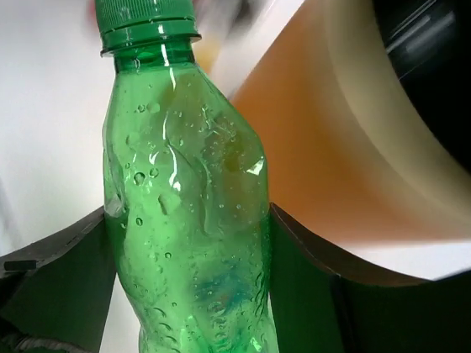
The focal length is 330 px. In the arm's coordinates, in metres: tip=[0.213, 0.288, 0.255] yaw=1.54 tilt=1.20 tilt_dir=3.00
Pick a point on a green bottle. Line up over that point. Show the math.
Green bottle: pixel (186, 218)
Spot straight below the gripper: (193, 208)
Error right in the picture ≈ -0.013 m
Error up in the picture ≈ -0.012 m
Picture right, in the arm's axes = (cos(yaw), sin(yaw)) = (cos(1.54), sin(1.54)) = (0.031, 1.000)
Picture up, in the arm's axes = (-sin(yaw), cos(yaw)) = (-1.000, 0.031)
Move = error right × picture right + error up × picture up = -0.013 × (0.031, 1.000) + (-0.012) × (-1.000, 0.031) = (0.012, -0.013) m
New position = tip + move = (0.213, 0.288) + (0.012, -0.013) = (0.225, 0.275) m
Length of the move = √(0.012² + (-0.013)²) = 0.018 m
Already lined up (within 0.02 m)? 0.018 < 0.02, so yes
